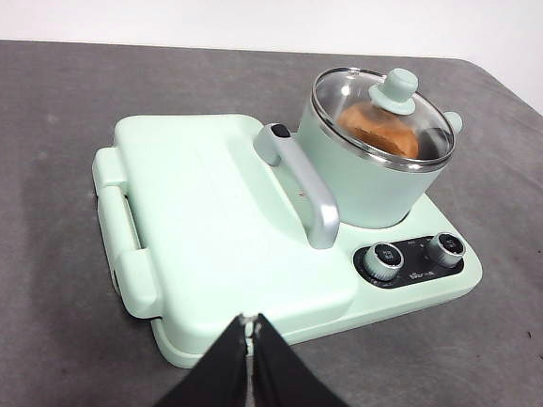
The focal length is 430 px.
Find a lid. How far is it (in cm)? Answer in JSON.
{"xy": [375, 110], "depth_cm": 42.8}
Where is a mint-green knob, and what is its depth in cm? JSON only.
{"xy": [391, 94], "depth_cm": 41.5}
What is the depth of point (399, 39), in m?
0.909
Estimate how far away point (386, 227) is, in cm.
45.8
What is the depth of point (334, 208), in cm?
35.4
